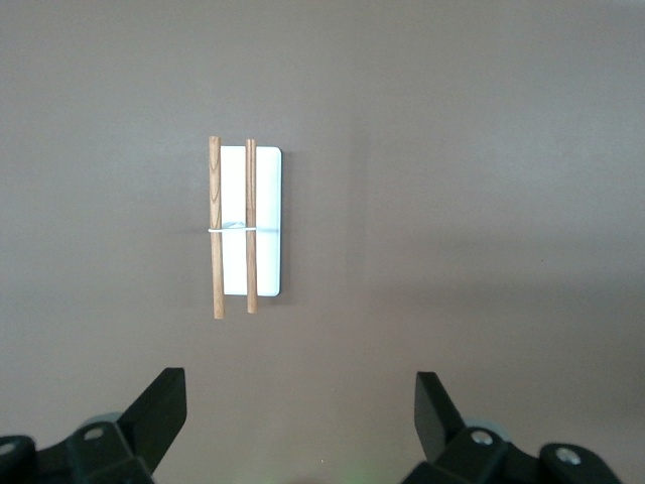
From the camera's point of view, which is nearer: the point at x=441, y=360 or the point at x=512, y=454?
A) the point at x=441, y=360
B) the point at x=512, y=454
B
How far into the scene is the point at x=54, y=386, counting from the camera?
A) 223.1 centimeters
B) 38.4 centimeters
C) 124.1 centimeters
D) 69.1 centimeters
D
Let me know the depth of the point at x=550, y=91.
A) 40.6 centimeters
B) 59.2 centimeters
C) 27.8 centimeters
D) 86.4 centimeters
B
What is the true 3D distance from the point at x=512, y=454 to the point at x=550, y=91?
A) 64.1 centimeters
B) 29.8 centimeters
A
